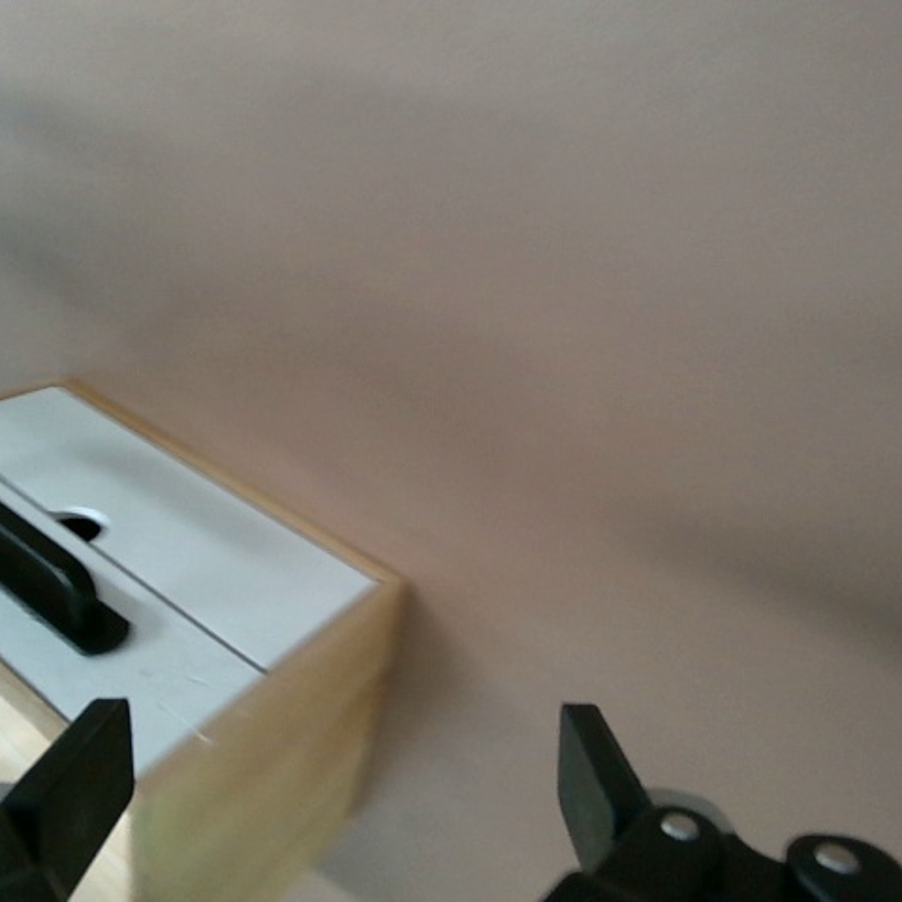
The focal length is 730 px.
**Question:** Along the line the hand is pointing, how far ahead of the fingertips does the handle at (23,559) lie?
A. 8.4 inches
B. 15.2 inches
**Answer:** A.

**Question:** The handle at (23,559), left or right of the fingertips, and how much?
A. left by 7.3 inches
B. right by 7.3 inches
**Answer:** A.

